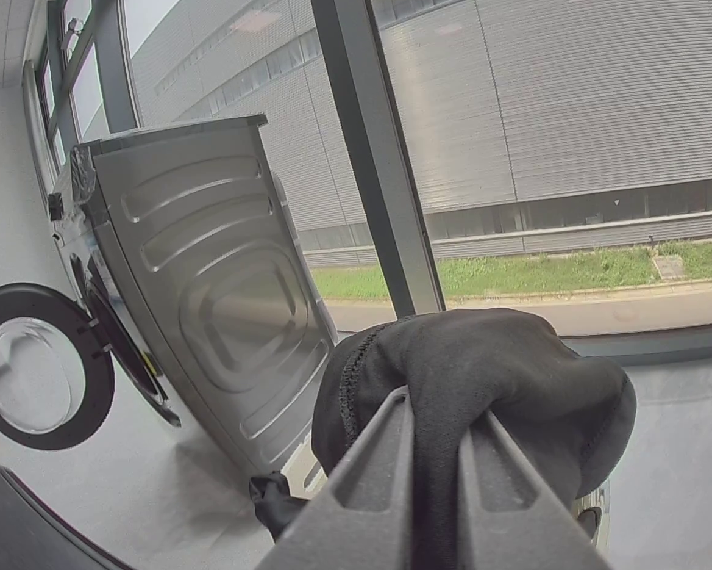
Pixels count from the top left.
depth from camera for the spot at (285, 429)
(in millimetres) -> 712mm
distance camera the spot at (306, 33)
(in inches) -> 28.8in
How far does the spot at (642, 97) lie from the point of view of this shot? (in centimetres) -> 40.0cm
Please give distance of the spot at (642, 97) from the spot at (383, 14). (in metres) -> 0.639m
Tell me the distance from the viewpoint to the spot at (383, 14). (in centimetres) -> 59.7cm
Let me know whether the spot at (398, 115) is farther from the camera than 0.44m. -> yes
